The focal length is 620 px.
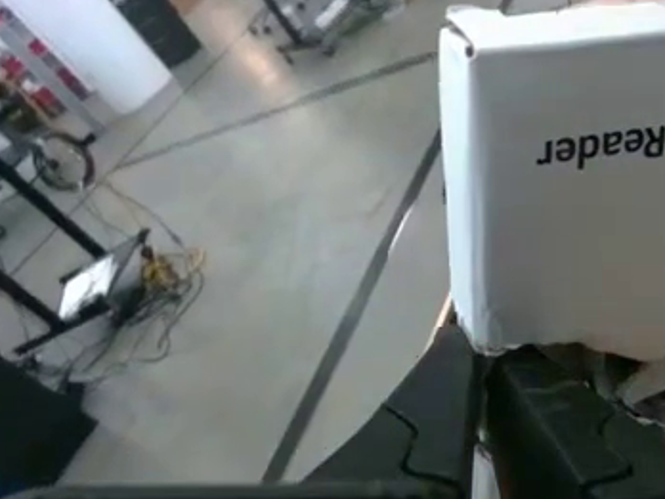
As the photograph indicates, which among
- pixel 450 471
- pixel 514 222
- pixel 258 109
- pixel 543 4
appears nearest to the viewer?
pixel 450 471

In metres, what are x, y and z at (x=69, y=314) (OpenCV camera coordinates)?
(-1.264, 0.318, 3.234)

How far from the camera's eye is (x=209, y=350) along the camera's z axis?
99.72 inches

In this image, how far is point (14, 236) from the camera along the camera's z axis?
17.185 ft

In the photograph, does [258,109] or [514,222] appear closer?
[514,222]

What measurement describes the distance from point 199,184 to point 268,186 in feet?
2.60

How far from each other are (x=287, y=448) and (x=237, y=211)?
5.731ft

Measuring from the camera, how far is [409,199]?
245.7cm

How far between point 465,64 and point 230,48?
566.1 cm

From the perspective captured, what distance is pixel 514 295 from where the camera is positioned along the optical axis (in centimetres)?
8.9

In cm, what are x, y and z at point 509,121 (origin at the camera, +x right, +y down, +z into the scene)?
(2.2, -1.6, 7.6)

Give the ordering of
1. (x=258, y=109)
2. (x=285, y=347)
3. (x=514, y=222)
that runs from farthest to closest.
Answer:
(x=258, y=109) → (x=285, y=347) → (x=514, y=222)

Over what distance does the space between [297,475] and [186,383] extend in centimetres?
84.6

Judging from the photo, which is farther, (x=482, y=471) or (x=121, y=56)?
(x=121, y=56)

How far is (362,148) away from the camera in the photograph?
304.7 cm

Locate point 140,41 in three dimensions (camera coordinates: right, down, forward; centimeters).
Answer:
(-150.7, -166.5, 520.1)

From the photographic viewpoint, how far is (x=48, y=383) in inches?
112.27

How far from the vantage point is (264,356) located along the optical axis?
2270 millimetres

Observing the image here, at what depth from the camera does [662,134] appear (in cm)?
7.7

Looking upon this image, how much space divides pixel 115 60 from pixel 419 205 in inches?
144.26

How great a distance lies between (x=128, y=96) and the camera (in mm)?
5226

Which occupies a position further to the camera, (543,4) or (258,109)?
(258,109)

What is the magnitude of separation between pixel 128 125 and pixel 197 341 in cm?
334.3
